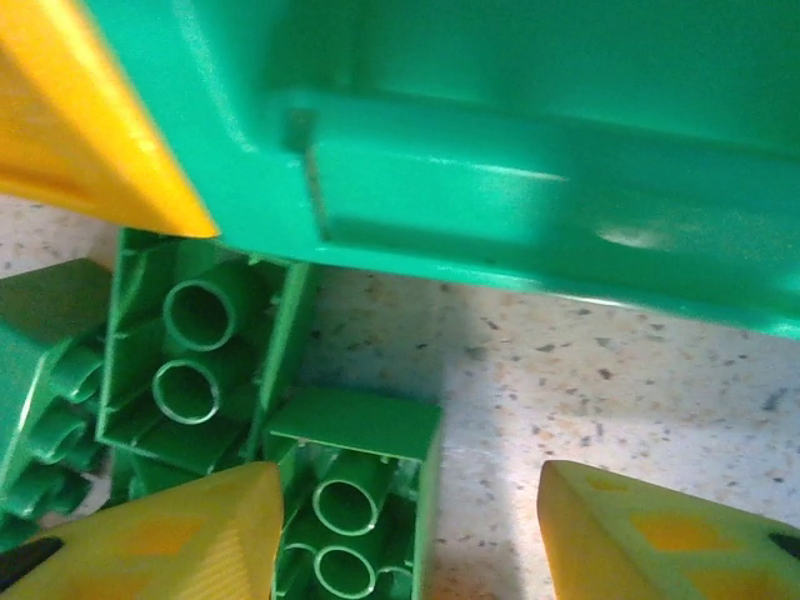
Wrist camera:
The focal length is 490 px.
wrist-cam end effector alignment to the upside-down green brick at column 356, row 500:
1.1 centimeters left / 0.8 centimeters down
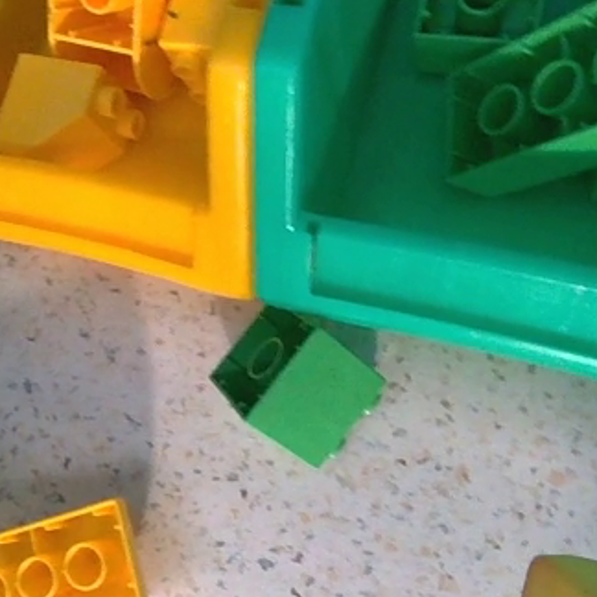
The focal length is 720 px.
wrist-cam end effector alignment to the green bin at column 515, row 286:
6.4 centimeters right / 0.9 centimeters up
